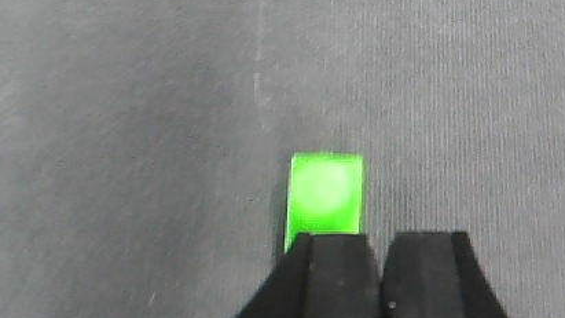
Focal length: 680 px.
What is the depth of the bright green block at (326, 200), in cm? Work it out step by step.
Physical size ≈ 3.0 cm
Edges: (287, 200), (362, 200)
Size in pixels = 362 − 287 = 75 px
Distance = focal length × physical size ÷ size in pixels = 680 × 3.0 ÷ 75 = 27.2 cm
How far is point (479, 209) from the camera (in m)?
0.323
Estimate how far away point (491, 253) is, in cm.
31.8
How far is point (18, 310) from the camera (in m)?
0.312
